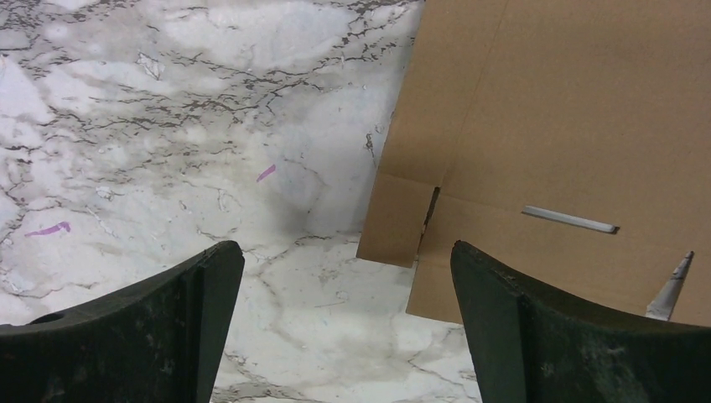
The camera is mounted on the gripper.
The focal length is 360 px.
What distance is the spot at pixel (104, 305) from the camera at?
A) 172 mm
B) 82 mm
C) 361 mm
B) 82 mm
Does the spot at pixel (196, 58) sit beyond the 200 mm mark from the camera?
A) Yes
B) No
B) No
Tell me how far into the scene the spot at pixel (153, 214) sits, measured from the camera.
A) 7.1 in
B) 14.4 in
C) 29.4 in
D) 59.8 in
A) 7.1 in
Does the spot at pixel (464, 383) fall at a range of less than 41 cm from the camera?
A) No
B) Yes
B) Yes
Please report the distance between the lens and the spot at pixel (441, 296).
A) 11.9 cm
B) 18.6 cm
B) 18.6 cm
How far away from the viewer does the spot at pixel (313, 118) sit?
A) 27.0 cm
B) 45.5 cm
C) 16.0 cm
C) 16.0 cm
